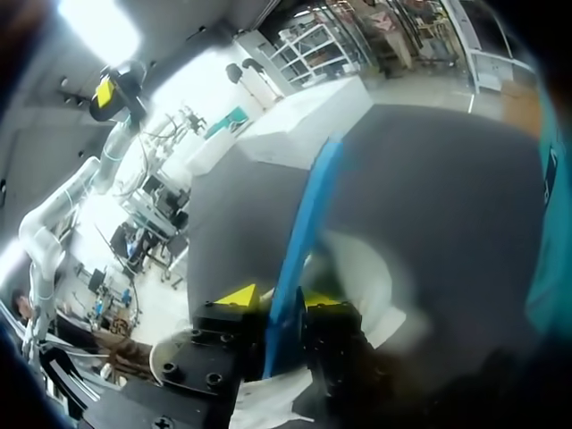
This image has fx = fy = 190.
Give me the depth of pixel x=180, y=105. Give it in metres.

It's roughly 1.26 m from the lens.

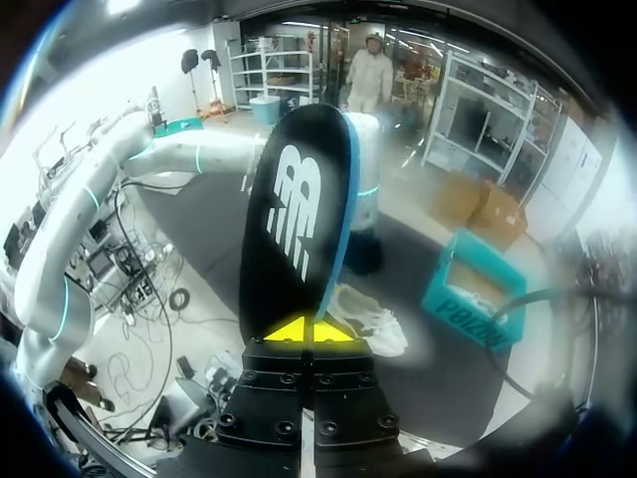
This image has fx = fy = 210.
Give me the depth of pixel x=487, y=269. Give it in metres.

It's roughly 0.63 m from the lens.

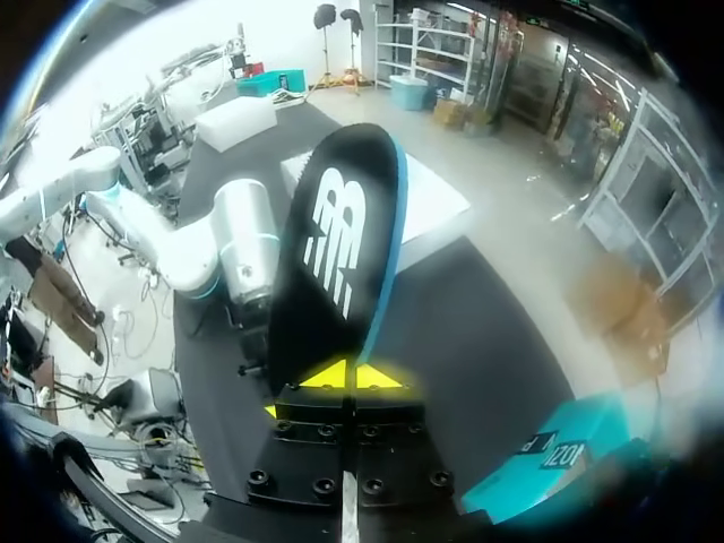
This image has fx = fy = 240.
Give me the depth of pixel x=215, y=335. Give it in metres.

It's roughly 0.40 m from the lens.

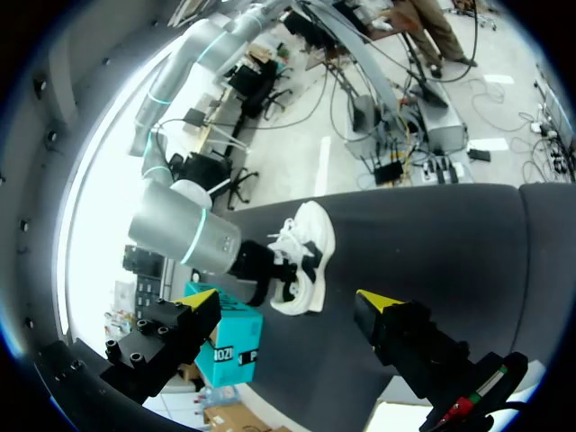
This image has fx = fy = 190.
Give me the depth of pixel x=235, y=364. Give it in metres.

It's roughly 0.46 m from the lens.

